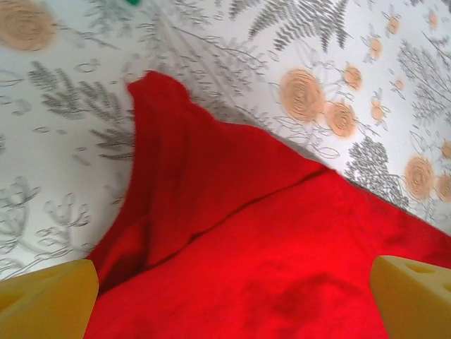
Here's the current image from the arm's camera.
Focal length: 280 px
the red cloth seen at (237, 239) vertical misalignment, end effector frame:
down 0.03 meters
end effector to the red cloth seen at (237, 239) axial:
0.05 meters
